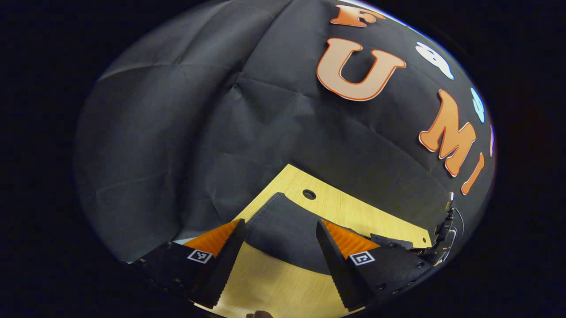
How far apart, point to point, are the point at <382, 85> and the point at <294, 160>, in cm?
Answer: About 54.8 centimeters.
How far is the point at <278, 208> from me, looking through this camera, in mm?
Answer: It's 390 millimeters away.
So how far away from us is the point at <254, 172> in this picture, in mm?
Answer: Approximately 726 millimeters.
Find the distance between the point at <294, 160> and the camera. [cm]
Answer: Depth: 68.4 centimeters.
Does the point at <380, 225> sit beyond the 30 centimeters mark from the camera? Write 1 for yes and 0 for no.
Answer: 1
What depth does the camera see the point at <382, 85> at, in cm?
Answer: Looks like 32.8 centimeters.
